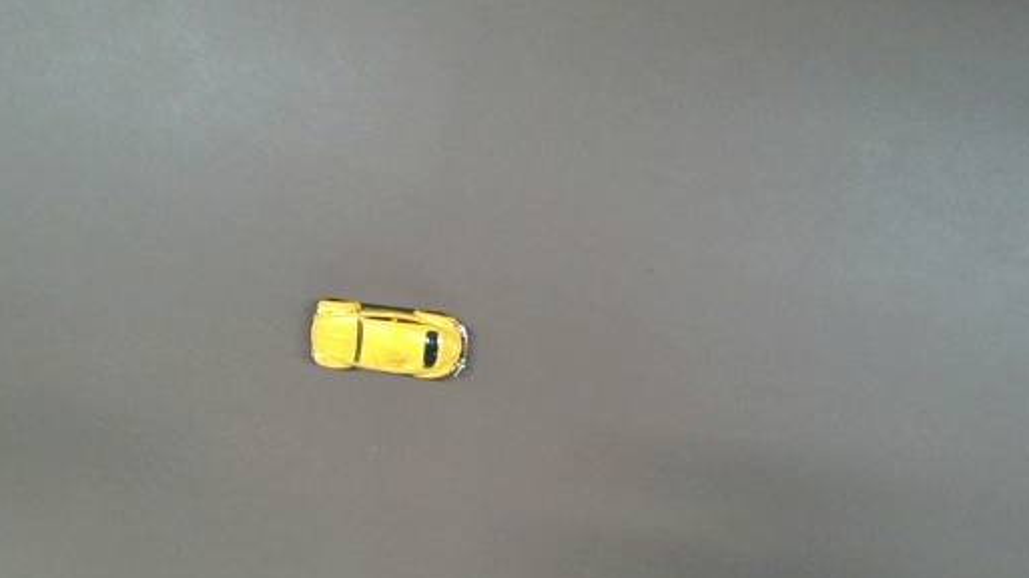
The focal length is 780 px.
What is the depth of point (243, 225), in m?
0.55
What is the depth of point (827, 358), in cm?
55.0
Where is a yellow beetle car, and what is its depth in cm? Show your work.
Pixel: (418, 344)
Edge pixels: (311, 331), (466, 348)
Span in pixels = sqrt((466 - 311)^2 + (348 - 331)^2) = 156 px
Physical span: about 10.8 cm
Depth = focal length * physical span / span in pixels = 780 * 10.8 / 156 = 54.0 cm
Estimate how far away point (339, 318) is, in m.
0.53
